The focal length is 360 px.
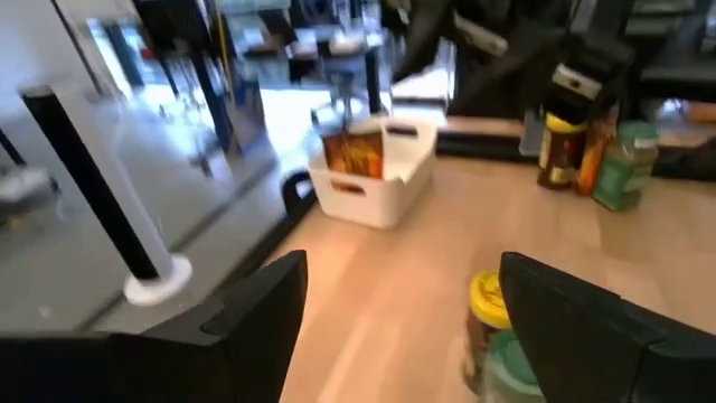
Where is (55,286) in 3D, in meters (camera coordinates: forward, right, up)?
(1.766, -1.508, -0.398)

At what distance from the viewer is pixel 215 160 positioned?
279.7cm

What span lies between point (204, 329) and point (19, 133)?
14.950 feet

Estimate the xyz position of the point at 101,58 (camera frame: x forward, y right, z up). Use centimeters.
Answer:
(395.5, -287.1, 161.7)

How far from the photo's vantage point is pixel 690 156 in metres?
0.511

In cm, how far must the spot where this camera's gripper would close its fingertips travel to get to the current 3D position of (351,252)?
35.7

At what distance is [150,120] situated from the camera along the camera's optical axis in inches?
146.23

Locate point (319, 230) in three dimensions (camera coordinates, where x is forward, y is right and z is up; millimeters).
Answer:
(511, -59, -35)

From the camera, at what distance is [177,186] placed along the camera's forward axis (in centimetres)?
250.6

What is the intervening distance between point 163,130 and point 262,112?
110.7cm

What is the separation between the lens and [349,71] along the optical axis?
2.891 m

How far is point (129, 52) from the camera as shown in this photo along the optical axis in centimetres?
397.6

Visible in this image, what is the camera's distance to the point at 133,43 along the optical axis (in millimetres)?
3909

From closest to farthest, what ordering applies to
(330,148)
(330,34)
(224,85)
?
1. (330,148)
2. (330,34)
3. (224,85)

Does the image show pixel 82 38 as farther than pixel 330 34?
Yes

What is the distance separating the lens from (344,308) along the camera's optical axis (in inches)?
15.36

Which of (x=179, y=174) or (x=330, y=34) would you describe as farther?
(x=179, y=174)

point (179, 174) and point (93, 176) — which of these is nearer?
point (93, 176)

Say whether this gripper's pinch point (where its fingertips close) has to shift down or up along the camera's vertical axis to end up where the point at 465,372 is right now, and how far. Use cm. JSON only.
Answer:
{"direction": "down", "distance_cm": 12.2}

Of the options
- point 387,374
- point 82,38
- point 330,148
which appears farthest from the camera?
point 82,38

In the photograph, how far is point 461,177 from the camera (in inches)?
23.00

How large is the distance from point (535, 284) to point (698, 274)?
429mm

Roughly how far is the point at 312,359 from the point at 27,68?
4.536m

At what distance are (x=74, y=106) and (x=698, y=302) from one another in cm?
159.3

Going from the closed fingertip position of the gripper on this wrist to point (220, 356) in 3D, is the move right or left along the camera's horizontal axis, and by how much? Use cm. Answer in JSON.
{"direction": "left", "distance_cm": 3.3}

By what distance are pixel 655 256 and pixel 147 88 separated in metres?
5.155

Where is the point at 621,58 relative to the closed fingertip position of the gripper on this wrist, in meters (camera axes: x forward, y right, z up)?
(0.114, 0.152, 0.110)
